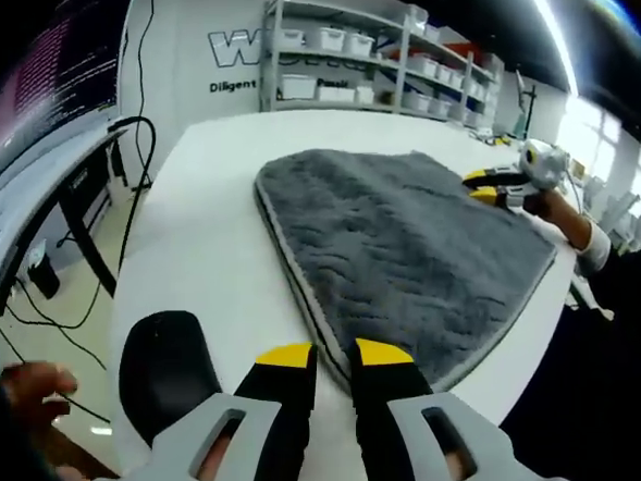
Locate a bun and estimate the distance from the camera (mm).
Not in frame
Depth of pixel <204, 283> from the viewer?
167 millimetres
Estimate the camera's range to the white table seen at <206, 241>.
209 millimetres
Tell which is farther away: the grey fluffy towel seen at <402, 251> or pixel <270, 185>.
Pixel <270, 185>
